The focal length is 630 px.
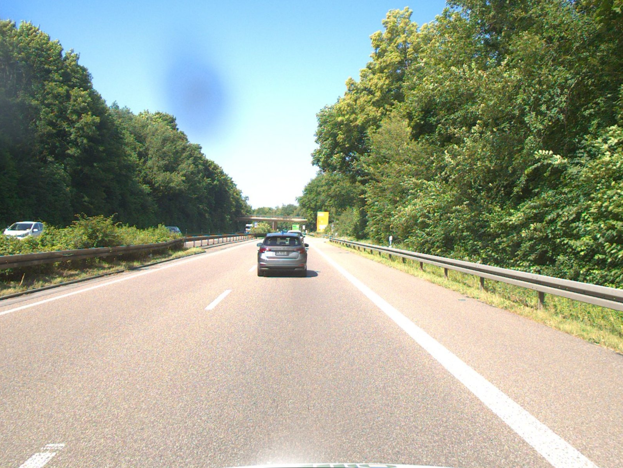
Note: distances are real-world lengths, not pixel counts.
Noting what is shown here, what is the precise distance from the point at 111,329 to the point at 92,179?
214ft

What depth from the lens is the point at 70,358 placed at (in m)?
7.61

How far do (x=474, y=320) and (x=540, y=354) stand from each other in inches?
115

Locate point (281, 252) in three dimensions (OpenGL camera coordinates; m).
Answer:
(-0.97, -0.55, -20.12)

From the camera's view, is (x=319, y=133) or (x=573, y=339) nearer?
(x=573, y=339)

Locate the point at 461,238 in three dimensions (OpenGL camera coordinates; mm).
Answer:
(5876, -154, -24503)

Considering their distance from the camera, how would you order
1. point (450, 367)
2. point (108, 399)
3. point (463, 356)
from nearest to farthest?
point (108, 399)
point (450, 367)
point (463, 356)

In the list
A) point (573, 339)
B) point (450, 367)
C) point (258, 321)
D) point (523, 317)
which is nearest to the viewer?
point (450, 367)

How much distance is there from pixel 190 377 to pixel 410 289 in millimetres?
10777

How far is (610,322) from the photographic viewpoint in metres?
10.2

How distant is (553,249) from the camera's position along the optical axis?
51.6 feet

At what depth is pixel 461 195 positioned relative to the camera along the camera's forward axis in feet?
75.9

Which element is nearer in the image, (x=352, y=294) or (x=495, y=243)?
(x=352, y=294)

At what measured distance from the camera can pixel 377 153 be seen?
1701 inches

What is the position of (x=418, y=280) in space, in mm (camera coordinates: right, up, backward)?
(3343, -1394, -19561)

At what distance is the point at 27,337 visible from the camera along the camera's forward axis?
9.08 m

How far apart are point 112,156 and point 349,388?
226 ft

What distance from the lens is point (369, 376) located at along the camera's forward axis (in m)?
6.81

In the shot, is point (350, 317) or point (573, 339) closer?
point (573, 339)

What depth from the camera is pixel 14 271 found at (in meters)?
15.7

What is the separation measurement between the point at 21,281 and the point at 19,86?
189ft

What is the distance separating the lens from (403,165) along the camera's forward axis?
1234 inches

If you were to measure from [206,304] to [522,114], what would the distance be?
9531mm
